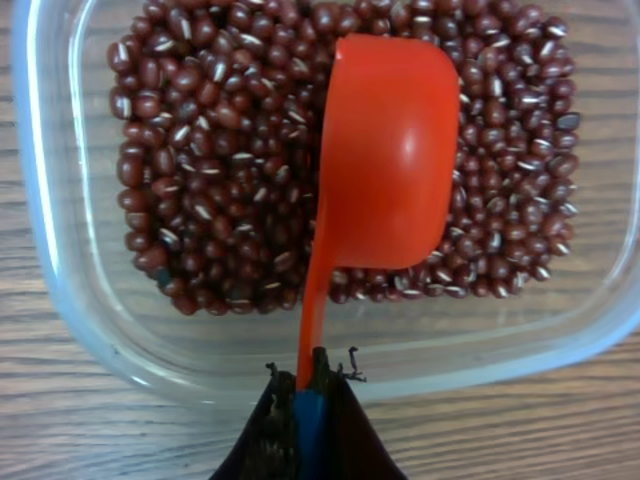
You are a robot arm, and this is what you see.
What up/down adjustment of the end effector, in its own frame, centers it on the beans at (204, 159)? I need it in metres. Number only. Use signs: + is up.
0.035

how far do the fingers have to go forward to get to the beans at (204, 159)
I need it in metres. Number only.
0.070

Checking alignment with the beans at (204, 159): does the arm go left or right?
left

